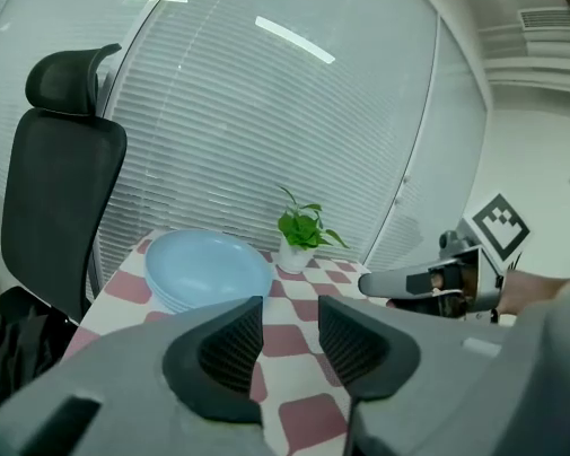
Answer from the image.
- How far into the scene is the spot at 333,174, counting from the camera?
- 566 mm
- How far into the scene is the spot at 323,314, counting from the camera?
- 106 mm
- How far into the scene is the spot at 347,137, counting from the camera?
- 524 mm
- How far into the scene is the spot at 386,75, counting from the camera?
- 457 mm
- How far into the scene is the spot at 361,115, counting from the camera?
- 506 mm
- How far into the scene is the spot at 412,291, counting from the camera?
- 139 mm
